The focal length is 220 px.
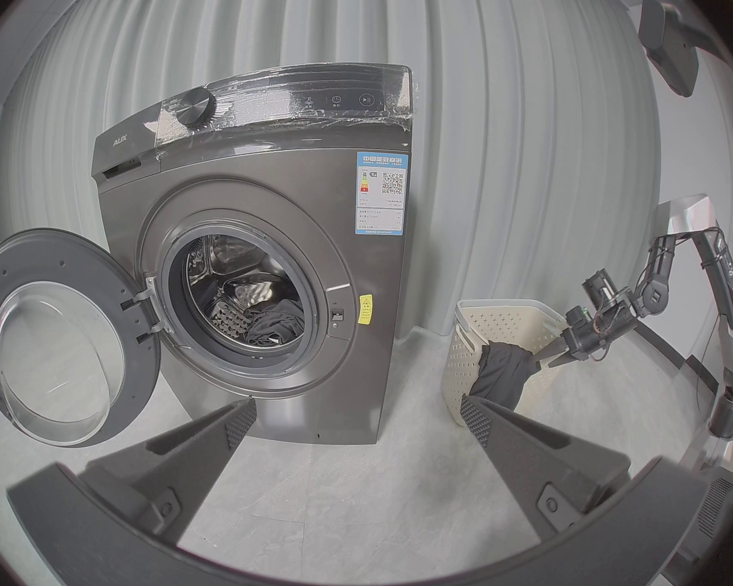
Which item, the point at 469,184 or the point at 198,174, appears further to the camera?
the point at 469,184

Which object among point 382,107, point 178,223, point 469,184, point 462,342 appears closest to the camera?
point 382,107

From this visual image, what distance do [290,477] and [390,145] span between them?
0.759 meters

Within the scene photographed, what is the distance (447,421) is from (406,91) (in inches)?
33.05

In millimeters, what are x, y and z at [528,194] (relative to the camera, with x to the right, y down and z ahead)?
(737, -438, 808)

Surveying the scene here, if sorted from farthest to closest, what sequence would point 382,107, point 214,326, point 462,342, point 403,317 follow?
1. point 403,317
2. point 462,342
3. point 214,326
4. point 382,107

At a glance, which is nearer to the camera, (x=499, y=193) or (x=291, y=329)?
(x=291, y=329)

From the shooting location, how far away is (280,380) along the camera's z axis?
428mm

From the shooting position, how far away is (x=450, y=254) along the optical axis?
2.966 feet

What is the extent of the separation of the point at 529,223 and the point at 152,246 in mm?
1296

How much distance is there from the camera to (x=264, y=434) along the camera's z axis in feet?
1.730

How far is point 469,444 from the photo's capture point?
569mm

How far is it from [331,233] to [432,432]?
26.38 inches

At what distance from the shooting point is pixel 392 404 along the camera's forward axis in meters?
0.717

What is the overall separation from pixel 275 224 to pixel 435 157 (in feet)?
2.424

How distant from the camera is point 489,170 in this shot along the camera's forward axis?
2.532ft

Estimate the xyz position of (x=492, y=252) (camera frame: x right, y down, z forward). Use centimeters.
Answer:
(56.2, -17.7, 89.3)

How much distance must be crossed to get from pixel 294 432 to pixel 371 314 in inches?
16.86

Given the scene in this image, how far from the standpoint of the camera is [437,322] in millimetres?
1056

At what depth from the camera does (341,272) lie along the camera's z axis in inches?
12.89

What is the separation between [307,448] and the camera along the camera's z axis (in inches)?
21.58

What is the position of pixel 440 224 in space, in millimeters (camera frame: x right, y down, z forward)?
(315, -287, 883)

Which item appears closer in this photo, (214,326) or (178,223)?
(178,223)
